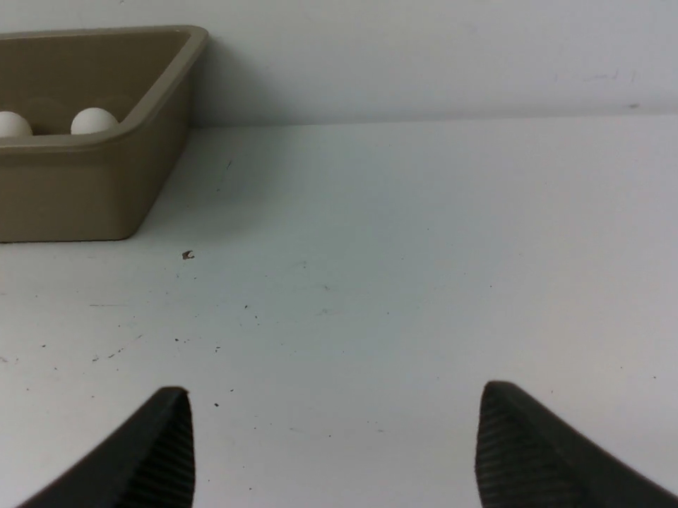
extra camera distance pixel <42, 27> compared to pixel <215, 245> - 5.2 inches
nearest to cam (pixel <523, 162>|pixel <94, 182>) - pixel <94, 182>
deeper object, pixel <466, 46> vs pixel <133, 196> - pixel <466, 46>
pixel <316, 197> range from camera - 19.3 inches
